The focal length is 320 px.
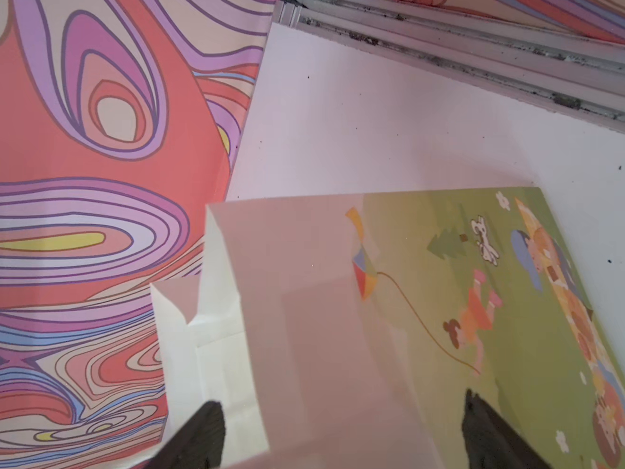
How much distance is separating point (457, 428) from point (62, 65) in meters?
0.558

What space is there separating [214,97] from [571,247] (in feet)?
1.773

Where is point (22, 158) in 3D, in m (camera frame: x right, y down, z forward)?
(-0.384, -0.096, 0.459)

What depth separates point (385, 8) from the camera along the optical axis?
41.6 centimetres

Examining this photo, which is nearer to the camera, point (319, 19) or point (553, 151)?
point (553, 151)

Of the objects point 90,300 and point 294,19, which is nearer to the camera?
point 294,19

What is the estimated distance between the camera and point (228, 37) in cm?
51.9

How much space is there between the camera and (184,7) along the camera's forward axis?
47.0 cm

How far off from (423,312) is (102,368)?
0.778 meters

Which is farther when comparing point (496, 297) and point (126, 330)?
point (126, 330)

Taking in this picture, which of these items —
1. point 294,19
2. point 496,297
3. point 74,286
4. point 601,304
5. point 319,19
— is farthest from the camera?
point 74,286

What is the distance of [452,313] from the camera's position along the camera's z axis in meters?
0.143

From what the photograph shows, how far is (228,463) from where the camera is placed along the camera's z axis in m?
0.125

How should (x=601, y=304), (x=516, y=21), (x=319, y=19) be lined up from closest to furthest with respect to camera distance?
(x=601, y=304), (x=516, y=21), (x=319, y=19)

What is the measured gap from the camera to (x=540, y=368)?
0.162m

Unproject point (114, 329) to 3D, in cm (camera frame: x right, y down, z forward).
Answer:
(-39.2, 17.8, 67.1)

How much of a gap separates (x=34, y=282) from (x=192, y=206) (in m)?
0.261

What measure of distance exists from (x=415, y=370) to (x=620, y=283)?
0.220 metres

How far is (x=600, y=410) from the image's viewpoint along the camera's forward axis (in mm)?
178

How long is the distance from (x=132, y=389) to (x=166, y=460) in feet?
2.798

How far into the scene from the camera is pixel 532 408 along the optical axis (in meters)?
0.146

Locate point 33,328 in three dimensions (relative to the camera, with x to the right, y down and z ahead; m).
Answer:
(-0.469, 0.149, 0.579)

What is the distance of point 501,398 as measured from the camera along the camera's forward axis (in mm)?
137
